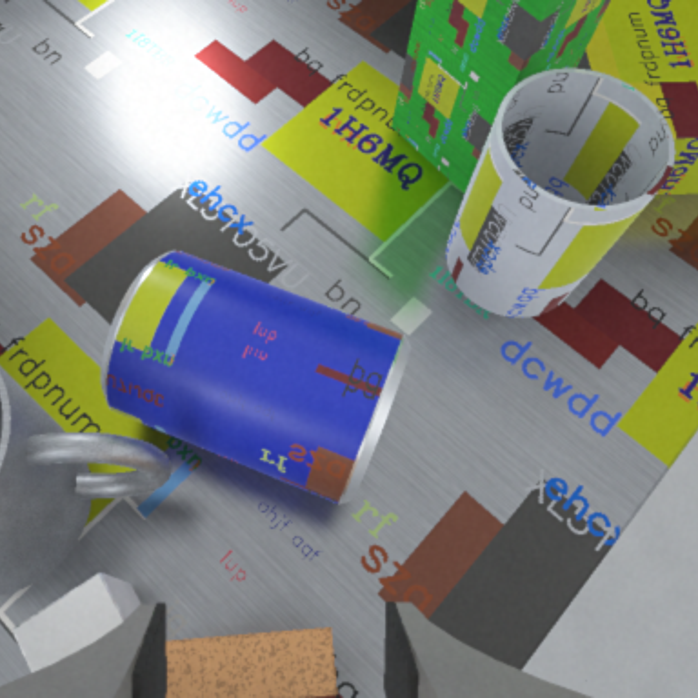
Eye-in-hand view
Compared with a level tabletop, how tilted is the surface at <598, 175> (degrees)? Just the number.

89

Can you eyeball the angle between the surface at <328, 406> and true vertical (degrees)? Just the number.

69

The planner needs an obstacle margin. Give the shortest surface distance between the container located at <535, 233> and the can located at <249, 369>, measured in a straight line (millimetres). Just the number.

58

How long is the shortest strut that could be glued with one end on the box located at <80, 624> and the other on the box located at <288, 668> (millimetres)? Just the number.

11

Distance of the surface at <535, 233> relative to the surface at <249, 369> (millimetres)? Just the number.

128

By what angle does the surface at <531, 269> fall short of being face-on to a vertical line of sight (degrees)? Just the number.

89

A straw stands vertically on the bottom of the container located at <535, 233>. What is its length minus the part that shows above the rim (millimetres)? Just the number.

91

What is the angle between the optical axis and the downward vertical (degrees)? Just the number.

24

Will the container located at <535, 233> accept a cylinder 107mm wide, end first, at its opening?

No

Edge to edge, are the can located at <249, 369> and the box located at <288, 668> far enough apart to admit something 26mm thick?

Yes

